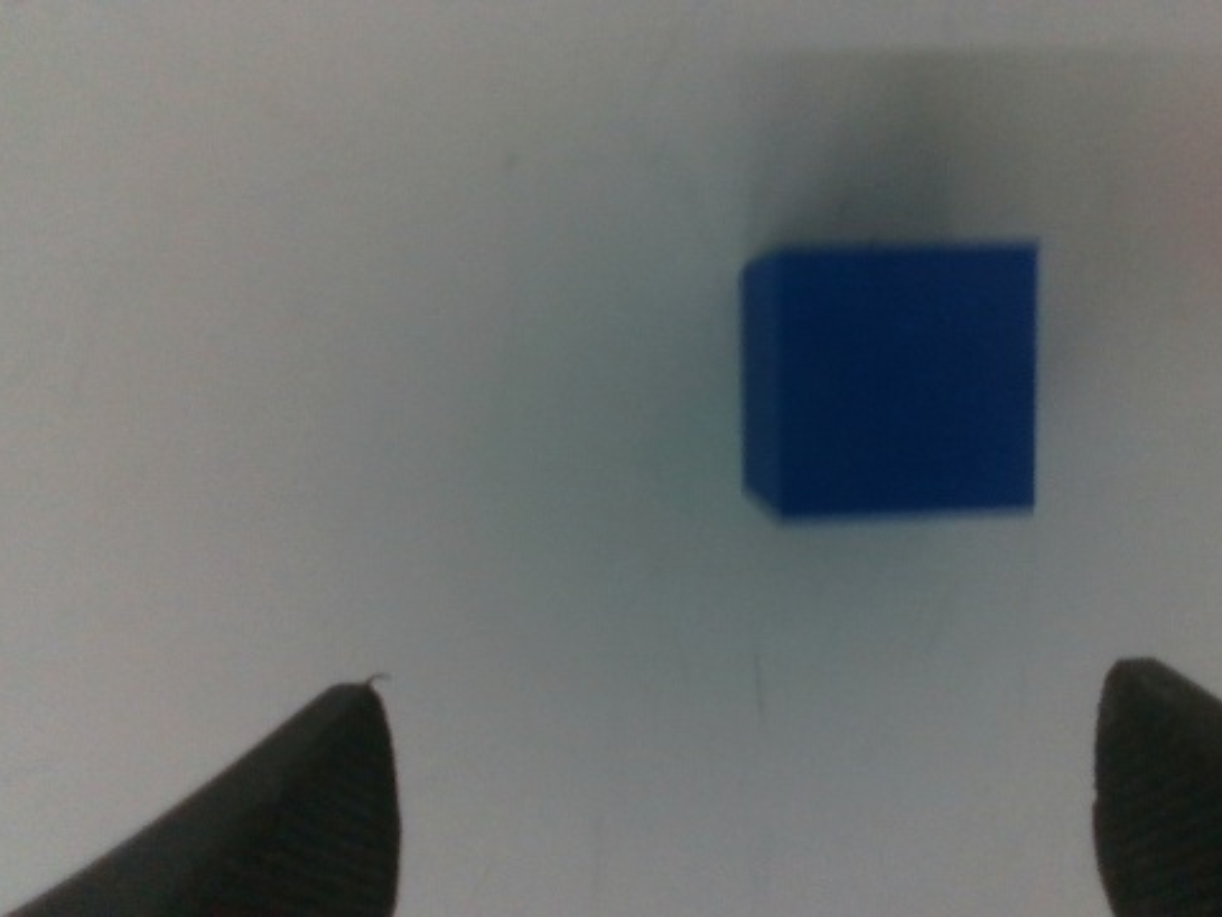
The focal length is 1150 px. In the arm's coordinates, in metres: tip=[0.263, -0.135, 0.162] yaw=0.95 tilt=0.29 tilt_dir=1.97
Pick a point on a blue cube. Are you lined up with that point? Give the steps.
Blue cube: at (889, 329)
Going straight down, the gripper lands at: (633, 524)
Offset right in the image ≈ 0.045 m
Offset up in the image ≈ 0.042 m
Image right, in the arm's axes = (cos(yaw), sin(yaw)) = (cos(0.95), sin(0.95)) = (0.582, 0.813)
Image up, in the arm's axes = (-sin(yaw), cos(yaw)) = (-0.813, 0.582)
Move = offset right × image right + offset up × image up = 0.045 × (0.582, 0.813) + 0.042 × (-0.813, 0.582) = (-0.008, 0.061) m
New position = tip + move = (0.263, -0.135) + (-0.008, 0.061) = (0.255, -0.074) m
Distance to move = √((-0.008)² + 0.061²) = 0.062 m
Lined up (within 0.02 m)? 0.062 ≥ 0.02, so no
